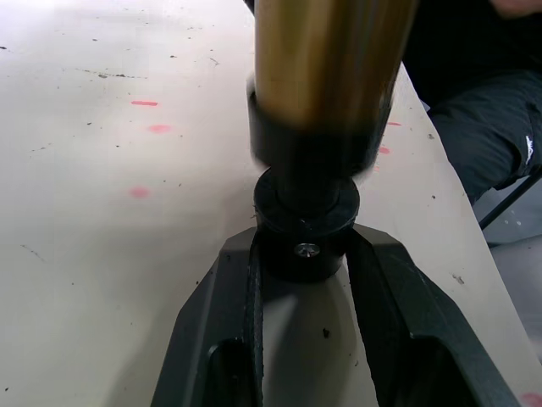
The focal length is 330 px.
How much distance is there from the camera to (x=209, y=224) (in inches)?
4.22

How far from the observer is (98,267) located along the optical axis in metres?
0.09

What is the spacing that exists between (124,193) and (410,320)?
94 millimetres

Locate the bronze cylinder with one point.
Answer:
[326, 76]

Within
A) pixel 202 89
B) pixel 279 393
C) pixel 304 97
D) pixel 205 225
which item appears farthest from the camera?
pixel 202 89

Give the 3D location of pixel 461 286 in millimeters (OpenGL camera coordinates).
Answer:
(61, -26, -104)

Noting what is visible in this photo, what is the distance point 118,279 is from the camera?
0.302 feet

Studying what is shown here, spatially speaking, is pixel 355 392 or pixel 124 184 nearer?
pixel 355 392

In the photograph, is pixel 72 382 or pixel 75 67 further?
pixel 75 67

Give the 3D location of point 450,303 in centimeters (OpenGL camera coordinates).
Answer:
(3.5, -1.9, -6.3)

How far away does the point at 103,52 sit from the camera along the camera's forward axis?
0.17 metres

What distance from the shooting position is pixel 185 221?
0.351 feet

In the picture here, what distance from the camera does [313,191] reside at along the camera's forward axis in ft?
0.25

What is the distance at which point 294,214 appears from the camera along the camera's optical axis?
3.27 inches

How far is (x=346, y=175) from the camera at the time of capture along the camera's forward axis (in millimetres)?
68

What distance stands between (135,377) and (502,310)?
10.5 cm

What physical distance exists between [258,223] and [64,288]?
0.182ft

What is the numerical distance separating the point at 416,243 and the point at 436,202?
0.93 inches
